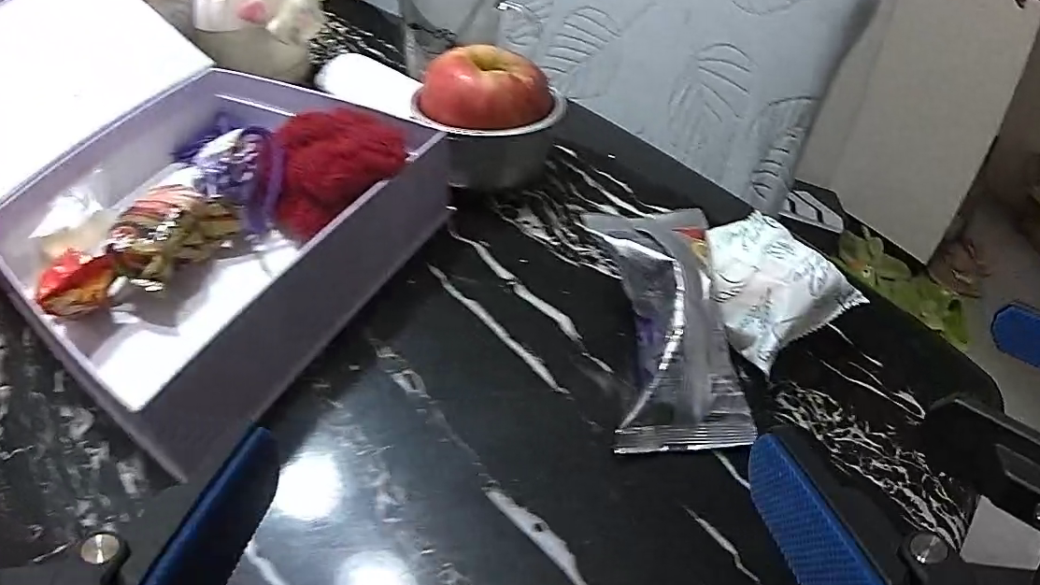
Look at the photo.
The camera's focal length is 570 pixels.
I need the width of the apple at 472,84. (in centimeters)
I'd estimate 7.7 cm.
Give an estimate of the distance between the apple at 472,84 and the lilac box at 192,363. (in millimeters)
roughly 214 mm
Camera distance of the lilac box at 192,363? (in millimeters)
It's about 193 mm away.
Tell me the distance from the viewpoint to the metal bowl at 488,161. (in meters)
The depth is 0.337 m.
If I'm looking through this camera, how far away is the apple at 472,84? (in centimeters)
That's 32.0 cm.
